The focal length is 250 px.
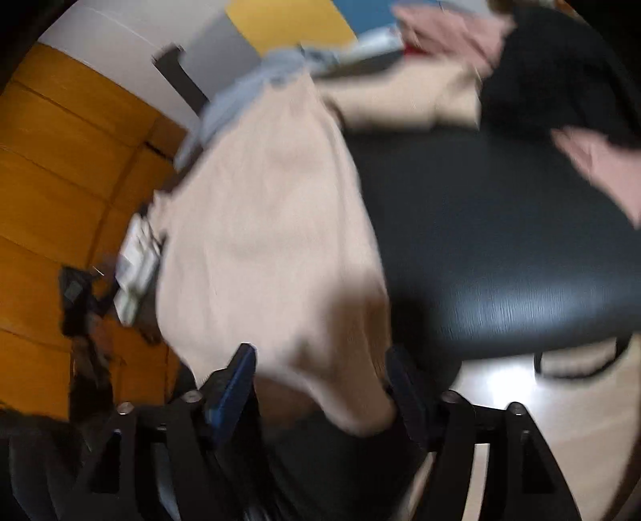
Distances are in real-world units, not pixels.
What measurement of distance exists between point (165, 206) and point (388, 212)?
1.977ft

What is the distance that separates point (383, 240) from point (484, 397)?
0.538 ft

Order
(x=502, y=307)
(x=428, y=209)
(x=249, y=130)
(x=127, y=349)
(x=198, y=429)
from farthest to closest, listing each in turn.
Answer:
(x=127, y=349)
(x=249, y=130)
(x=428, y=209)
(x=502, y=307)
(x=198, y=429)

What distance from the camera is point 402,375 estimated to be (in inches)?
3.70

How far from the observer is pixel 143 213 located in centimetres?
80.2

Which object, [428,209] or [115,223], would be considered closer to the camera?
[428,209]

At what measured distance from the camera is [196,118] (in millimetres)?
1211

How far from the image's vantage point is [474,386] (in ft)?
0.489

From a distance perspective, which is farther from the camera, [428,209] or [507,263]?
[428,209]

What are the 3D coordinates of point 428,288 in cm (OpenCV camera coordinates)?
(8.9, 0.7, 18.7)

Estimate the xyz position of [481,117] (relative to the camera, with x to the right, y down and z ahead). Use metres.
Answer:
(0.184, -0.185, 0.188)

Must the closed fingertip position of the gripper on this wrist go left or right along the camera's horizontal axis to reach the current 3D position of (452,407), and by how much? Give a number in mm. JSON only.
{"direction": "right", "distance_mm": 45}

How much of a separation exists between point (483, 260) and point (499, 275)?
0.061 ft

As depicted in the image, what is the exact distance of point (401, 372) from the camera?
0.096 metres

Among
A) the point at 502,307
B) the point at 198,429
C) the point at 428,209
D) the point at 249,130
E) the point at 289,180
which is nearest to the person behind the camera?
the point at 198,429

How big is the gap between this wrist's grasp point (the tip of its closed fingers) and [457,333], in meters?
0.110

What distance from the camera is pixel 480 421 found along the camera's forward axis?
0.207 ft

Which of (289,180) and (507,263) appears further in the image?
(289,180)

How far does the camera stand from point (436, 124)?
0.218 meters

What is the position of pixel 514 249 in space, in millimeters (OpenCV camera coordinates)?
(158, -24, 153)

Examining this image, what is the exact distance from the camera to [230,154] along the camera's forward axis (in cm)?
42.9

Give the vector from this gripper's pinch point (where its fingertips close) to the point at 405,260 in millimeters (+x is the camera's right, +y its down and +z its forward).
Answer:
(73, -53, 75)

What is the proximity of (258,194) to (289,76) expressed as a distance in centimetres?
63.6

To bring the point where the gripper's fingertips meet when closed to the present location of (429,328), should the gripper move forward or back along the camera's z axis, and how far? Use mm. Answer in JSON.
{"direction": "forward", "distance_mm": 48}

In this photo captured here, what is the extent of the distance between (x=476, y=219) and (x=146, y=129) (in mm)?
1737

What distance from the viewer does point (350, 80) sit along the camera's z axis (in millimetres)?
334

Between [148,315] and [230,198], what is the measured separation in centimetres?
34.0
